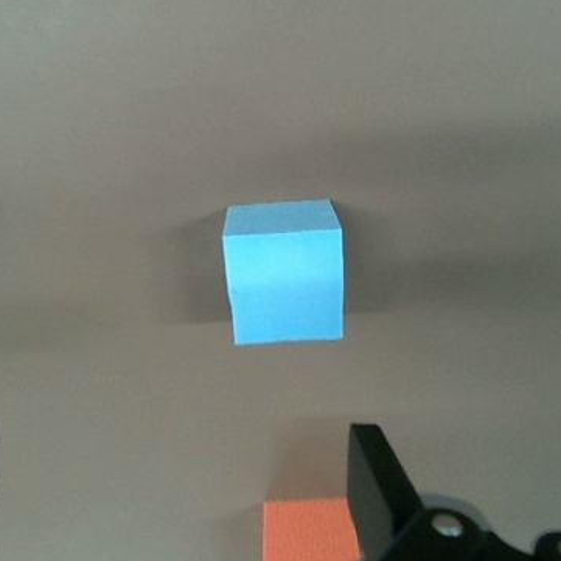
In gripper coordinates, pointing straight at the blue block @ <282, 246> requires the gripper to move up.
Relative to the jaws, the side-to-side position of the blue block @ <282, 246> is 0.043m right.
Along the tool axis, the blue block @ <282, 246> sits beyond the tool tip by 0.136m.
